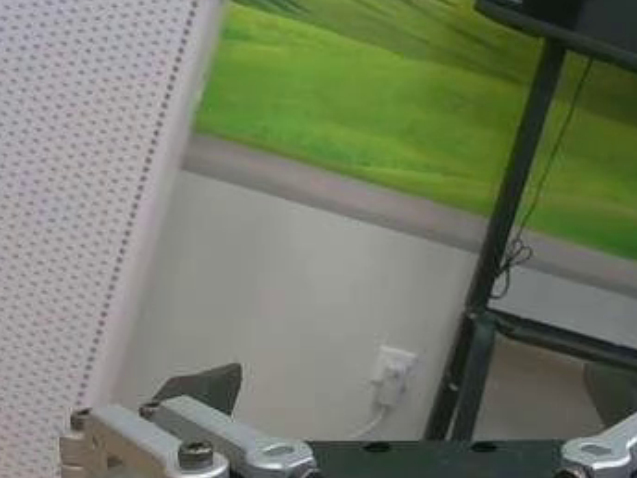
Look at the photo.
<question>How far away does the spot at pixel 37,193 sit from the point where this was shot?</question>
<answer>1.07 m</answer>
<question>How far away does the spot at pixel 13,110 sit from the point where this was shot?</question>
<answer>1.06 m</answer>
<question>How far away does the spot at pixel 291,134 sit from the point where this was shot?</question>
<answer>1.57 m</answer>
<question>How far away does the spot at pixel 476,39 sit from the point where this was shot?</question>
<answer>1.58 m</answer>
